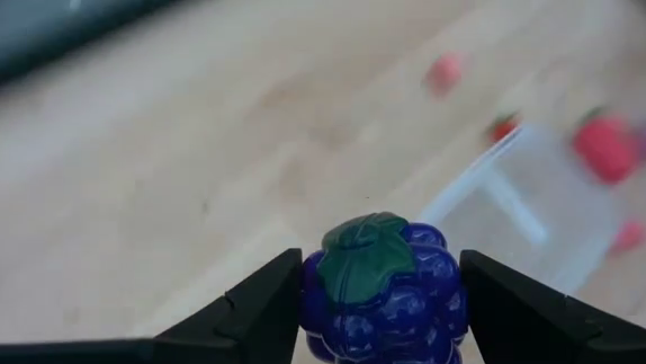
Q: in the gripper frame, how should the end effector translate to align with the green leaf cap near (368, 259)?

left: 6 millimeters, up: 11 millimeters

